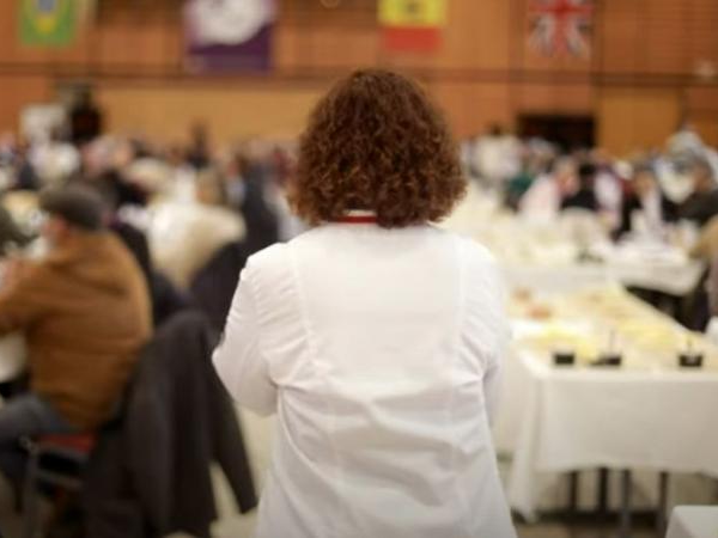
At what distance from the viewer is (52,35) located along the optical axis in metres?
14.8

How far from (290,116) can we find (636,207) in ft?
35.0

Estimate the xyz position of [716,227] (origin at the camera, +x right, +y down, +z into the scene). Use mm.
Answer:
(2065, -239, 7031)

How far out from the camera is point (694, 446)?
3966mm

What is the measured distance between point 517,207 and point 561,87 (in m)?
6.76

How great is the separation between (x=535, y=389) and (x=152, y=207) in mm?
7118

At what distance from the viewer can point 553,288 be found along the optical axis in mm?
7514

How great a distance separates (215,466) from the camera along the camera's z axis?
5336 mm

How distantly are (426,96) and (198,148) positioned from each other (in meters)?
15.4

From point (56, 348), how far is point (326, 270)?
2.27 metres

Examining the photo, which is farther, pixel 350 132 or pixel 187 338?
pixel 187 338

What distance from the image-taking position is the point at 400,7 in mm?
14136

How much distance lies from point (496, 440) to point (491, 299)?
286 cm

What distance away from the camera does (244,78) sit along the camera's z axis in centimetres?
1968

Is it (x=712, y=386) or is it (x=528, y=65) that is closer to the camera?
(x=712, y=386)

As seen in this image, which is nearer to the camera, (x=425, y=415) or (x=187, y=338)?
(x=425, y=415)

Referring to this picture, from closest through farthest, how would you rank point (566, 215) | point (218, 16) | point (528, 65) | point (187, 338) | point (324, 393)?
point (324, 393) < point (187, 338) < point (566, 215) < point (218, 16) < point (528, 65)

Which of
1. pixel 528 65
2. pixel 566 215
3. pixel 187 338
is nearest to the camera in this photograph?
pixel 187 338

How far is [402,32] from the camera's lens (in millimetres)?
14081

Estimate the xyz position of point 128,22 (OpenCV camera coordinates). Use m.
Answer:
(-3.78, -4.06, 20.08)

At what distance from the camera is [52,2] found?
14.9 meters

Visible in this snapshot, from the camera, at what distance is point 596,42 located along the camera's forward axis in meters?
18.3

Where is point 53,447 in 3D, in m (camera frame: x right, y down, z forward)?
(-1.02, 0.60, 4.09)
